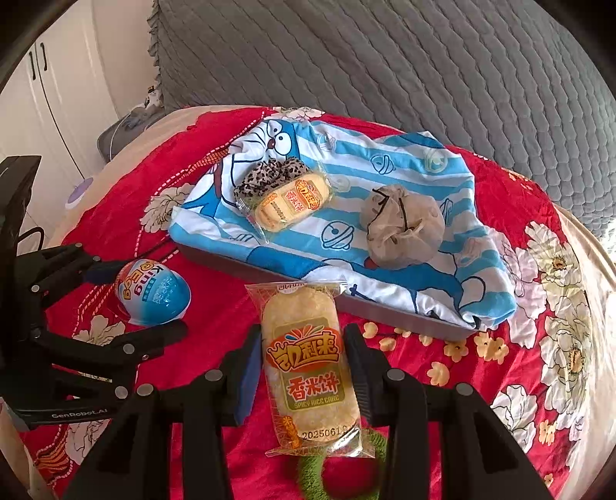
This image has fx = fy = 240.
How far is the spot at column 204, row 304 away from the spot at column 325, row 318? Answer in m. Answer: 0.153 metres.
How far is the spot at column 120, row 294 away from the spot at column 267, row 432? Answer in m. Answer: 0.146 metres.
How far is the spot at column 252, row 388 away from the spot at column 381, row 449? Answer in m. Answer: 0.116 metres.
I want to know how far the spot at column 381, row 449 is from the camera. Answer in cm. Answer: 12.3 centimetres.
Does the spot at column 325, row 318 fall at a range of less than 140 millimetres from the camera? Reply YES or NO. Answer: YES.
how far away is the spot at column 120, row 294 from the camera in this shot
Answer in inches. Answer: 4.7 inches.
